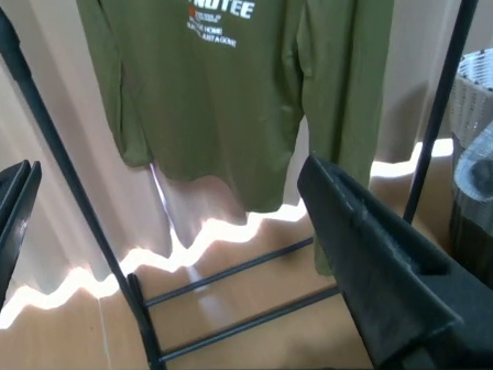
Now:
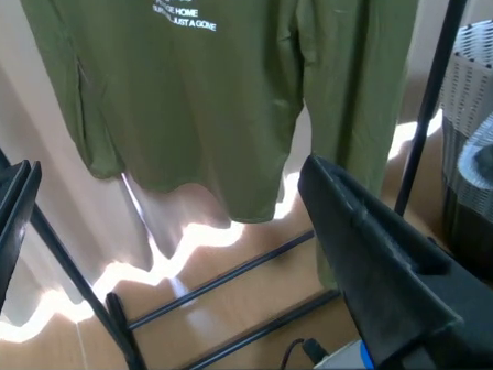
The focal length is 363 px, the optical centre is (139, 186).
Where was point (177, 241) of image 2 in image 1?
[196, 233]
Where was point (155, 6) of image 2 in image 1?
[189, 23]
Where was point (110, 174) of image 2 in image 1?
[140, 163]
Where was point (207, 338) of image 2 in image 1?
[215, 320]
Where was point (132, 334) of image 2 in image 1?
[148, 311]
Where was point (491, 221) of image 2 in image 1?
[490, 235]
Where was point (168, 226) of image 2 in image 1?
[189, 217]
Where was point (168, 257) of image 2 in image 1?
[186, 246]
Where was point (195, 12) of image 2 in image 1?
[220, 31]
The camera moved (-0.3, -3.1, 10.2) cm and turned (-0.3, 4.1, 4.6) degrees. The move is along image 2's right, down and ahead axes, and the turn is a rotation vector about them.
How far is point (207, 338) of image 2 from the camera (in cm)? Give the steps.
In image 1: (215, 320)
Lens distortion: small
Without the rotation = (215, 320) rotated by (0.3, -4.1, -4.6) degrees = (198, 311)
Parallax in y = 311 − 338 = -27 px
Pixels from centre = 311 − 186 = 125 px
Depth = (focal length × move down − pixels from centre × move ahead) / parallax = (363 × (-3.1) − 125 × 10.2) / (-27) = (-1125.3 − 1275) / (-27) = -2400.3 / (-27) = 88.9 cm
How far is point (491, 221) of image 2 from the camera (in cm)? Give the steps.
In image 1: (490, 235)
Lens distortion: too large to triangulate
Depth ≈ 70.1 cm
